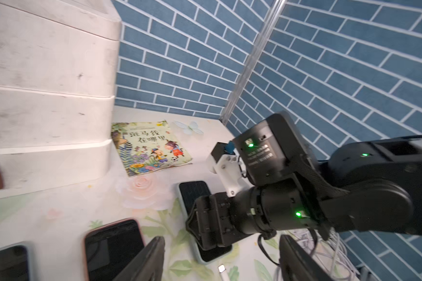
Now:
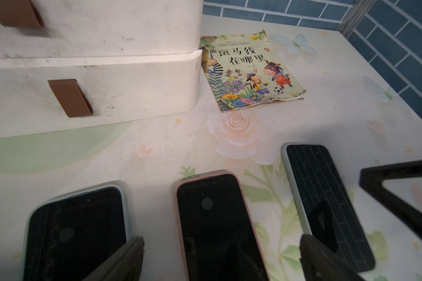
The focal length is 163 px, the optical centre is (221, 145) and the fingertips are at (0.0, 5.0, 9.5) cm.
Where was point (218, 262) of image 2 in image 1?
out of view
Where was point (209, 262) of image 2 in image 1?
out of view
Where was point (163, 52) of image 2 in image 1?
[81, 142]
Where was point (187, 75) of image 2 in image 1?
[99, 155]
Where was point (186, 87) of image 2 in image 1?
[98, 161]
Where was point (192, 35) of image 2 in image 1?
[105, 132]
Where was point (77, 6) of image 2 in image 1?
[20, 122]
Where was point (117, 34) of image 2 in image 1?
[46, 134]
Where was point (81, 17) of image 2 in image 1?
[21, 127]
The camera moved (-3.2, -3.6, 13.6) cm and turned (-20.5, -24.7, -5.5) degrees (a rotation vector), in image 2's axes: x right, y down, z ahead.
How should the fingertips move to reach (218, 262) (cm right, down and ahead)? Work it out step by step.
Match in image 1: out of view, so can't triangulate
Estimated depth: about 15.0 cm
Right of the camera: about -0.3 cm
Down from the camera: about 10.1 cm
From the fingertips = (right, down, depth) - fingertips = (-0.3, 10.1, 15.0) - (0.0, 5.0, 9.5) = (-0.3, 5.1, 5.5) cm
Between the fingers? no
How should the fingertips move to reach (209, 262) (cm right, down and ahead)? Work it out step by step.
Match in image 1: out of view, so can't triangulate
Estimated depth: about 14.8 cm
Right of the camera: about -1.1 cm
Down from the camera: about 9.9 cm
From the fingertips = (right, down, depth) - fingertips = (-1.1, 9.9, 14.8) - (0.0, 5.0, 9.5) = (-1.1, 4.9, 5.3) cm
Between the fingers? no
